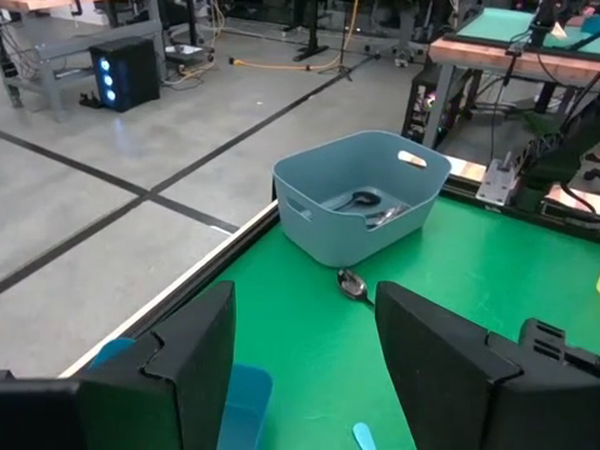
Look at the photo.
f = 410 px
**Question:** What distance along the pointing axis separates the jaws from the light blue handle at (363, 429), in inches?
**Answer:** about 8.9 in

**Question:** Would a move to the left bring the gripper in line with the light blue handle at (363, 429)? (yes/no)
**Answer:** no

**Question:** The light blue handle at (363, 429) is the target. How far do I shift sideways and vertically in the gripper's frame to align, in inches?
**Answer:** right by 3.4 in; down by 11.2 in

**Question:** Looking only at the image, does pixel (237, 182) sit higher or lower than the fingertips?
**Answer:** higher

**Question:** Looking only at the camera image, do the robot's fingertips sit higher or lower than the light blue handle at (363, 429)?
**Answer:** higher

